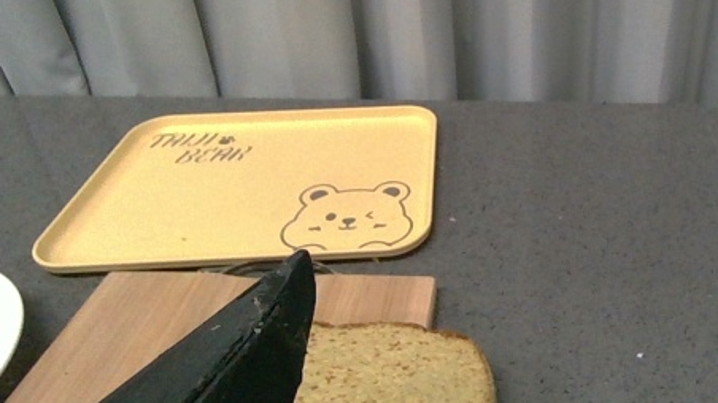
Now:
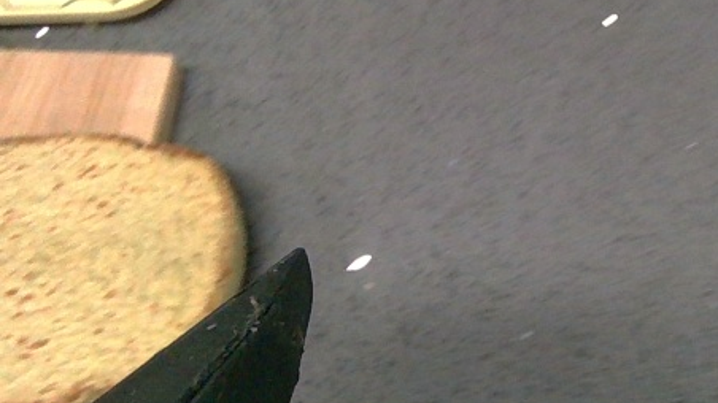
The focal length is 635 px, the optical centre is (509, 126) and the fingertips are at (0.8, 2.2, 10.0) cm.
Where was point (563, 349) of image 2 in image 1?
out of view
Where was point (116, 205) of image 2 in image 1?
[414, 368]
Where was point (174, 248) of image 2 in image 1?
[454, 398]
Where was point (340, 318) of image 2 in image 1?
out of view
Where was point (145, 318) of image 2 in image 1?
out of view
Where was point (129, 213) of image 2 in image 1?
[423, 373]
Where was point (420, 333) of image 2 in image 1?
out of view
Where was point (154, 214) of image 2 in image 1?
[439, 375]
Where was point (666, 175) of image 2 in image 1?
out of view
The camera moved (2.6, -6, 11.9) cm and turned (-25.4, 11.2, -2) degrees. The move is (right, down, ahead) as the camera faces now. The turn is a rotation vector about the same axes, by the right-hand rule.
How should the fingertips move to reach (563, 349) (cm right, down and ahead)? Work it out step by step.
Match in image 1: out of view, so can't triangulate
Estimated depth ≈ 27.4 cm
Right of the camera = (x - centre x) · depth / focal length = (563 - 509) · 27.4 / 635 = 2.3 cm
Down from the camera = (y - centre y) · depth / focal length = (349 - 126) · 27.4 / 635 = 9.6 cm
Offset = (right, down, depth) - fingertips = (2.3, 9.6, 27.4) - (0.8, 2.2, 10.0) = (1.5, 7.4, 17.4) cm
Would the fingertips close on that exact spot? no
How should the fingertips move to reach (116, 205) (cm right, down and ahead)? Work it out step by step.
Match in image 1: (414, 368)
Lens distortion: small
With the camera's turn undone = (414, 368) rotated by (25.4, -11.2, 2) degrees = (287, 74)
Parallax in x = 287 - 116 = 171 px
Pixels from centre = 287 - 509 = -222 px
Depth = (focal length · move right - pixels from centre · move ahead) / parallax = (635 · 2.6 - (-222) · 11.9) / 171 = (1651 - (-2641.8)) / 171 = 4292.8 / 171 = 25.1 cm
Right of the camera ≈ -15.7 cm
Down from the camera ≈ 3.1 cm
Offset = (right, down, depth) - fingertips = (-15.7, 3.1, 25.1) - (0.8, 2.2, 10.0) = (-16.5, 0.9, 15.1) cm
Would the fingertips close on that exact spot? no
